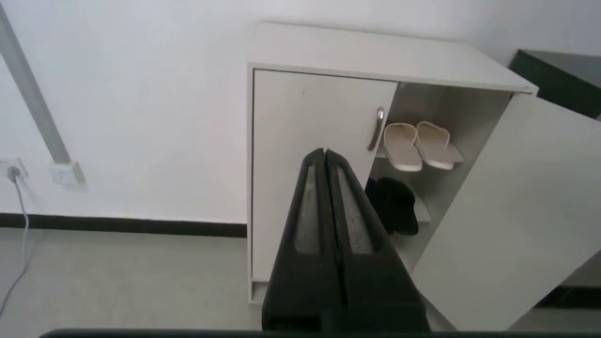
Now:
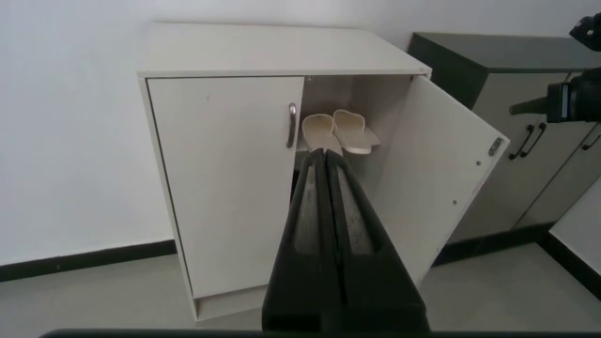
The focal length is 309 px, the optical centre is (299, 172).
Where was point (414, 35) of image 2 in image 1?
[520, 52]
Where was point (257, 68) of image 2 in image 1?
[354, 69]
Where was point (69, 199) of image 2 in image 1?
[163, 171]
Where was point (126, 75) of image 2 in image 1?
[229, 68]
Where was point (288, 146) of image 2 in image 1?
[369, 150]
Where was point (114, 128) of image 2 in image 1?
[210, 113]
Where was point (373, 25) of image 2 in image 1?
[473, 39]
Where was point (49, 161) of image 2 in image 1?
[154, 136]
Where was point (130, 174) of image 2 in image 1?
[216, 157]
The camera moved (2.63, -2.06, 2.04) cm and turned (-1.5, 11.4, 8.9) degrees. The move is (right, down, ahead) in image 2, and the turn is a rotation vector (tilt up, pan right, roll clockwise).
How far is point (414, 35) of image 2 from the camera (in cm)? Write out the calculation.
Same point in image 1: (520, 52)
Lens distortion: small
Corrected for the turn = (520, 52) rotated by (1.5, -11.4, -8.9) degrees = (421, 30)
Disparity in x = 421 - 414 = 7 px, too small to triangulate
Estimated depth ≈ 81.0 cm
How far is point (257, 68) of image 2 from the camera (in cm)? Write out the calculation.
Same point in image 1: (354, 69)
Lens distortion: small
Corrected for the turn = (354, 69) rotated by (1.5, -11.4, -8.9) degrees = (275, 59)
Disparity in x = 275 - 257 = 18 px
Pixels from centre = 275 - 299 = -24 px
Depth = (focal length · move right - pixels from centre · move ahead) / disparity = (309 · 2.63 - (-24) · 2.04) / 18 = (812.67 - (-48.96)) / 18 = 861.63 / 18 = 47.9 cm
